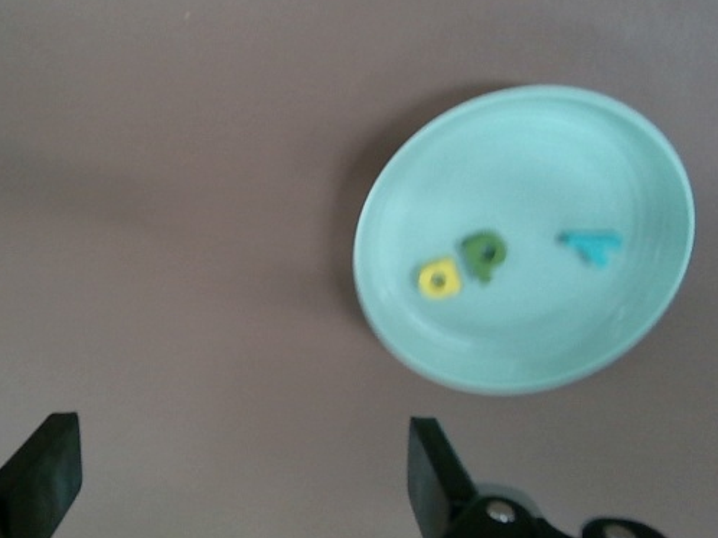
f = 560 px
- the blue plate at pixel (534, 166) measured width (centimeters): 19.8
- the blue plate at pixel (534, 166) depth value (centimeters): 33.6
